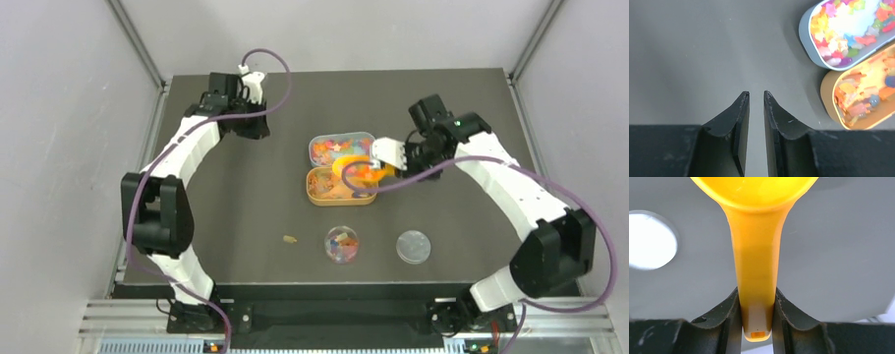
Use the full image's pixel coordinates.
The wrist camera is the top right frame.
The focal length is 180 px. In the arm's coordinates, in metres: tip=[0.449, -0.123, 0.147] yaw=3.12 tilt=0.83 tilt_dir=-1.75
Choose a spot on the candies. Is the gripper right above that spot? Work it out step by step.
Candies: pixel (835, 44)
Going straight down, the gripper lands at: (742, 81)
Error right in the image ≈ 0.140 m
Error up in the image ≈ 0.055 m
Image right, in the arm's axes = (cos(yaw), sin(yaw)) = (cos(3.12), sin(3.12)) = (-1.000, 0.022)
Image up, in the arm's axes = (-sin(yaw), cos(yaw)) = (-0.022, -1.000)
Move = error right * image right + error up * image up = 0.140 * (-1.000, 0.022) + 0.055 * (-0.022, -1.000) = (-0.141, -0.052) m
New position = tip + move = (0.449, -0.123) + (-0.141, -0.052) = (0.308, -0.175) m
Distance to move = sqrt((-0.141)^2 + (-0.052)^2) = 0.150 m
Lined up (within 0.02 m)? 0.150 >= 0.02, so no
